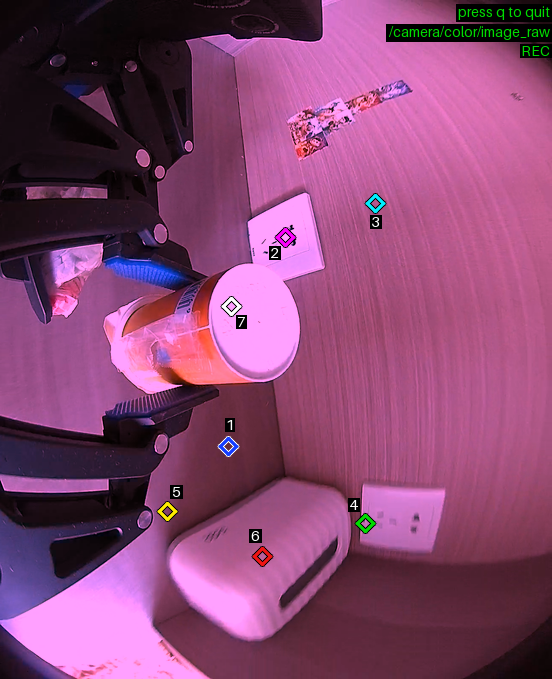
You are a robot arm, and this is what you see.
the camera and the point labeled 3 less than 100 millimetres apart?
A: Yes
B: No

B

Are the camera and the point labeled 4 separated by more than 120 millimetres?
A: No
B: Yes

B

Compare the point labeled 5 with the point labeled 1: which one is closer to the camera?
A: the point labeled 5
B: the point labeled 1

A

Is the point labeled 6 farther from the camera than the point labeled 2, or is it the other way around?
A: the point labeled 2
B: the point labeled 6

A

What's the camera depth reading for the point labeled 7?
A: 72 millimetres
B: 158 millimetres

A

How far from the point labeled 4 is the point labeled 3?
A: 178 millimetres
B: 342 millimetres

B

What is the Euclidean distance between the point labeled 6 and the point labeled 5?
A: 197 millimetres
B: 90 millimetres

B

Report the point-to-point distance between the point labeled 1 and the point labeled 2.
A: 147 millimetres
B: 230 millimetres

B

